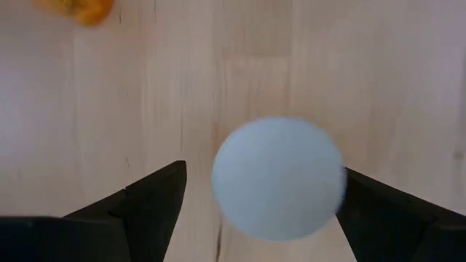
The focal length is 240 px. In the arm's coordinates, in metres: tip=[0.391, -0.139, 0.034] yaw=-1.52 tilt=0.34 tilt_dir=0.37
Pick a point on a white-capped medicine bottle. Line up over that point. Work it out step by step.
White-capped medicine bottle: pixel (277, 178)
Going straight down, the gripper lands at: (256, 174)
Gap right in the image ≈ 0.007 m
Gap up in the image ≈ 0.004 m
Image right, in the arm's axes = (cos(yaw), sin(yaw)) = (cos(-1.52), sin(-1.52)) = (0.051, -0.999)
Image up, in the arm's axes = (-sin(yaw), cos(yaw)) = (0.999, 0.051)
Move = gap right × image right + gap up × image up = 0.007 × (0.051, -0.999) + 0.004 × (0.999, 0.051) = (0.004, -0.007) m
Target = tip + move = (0.391, -0.139) + (0.004, -0.007) = (0.395, -0.146) m
Length of the move = √(0.004² + (-0.007)²) = 0.008 m
Lined up already (within 0.02 m)? 0.008 < 0.02, so yes
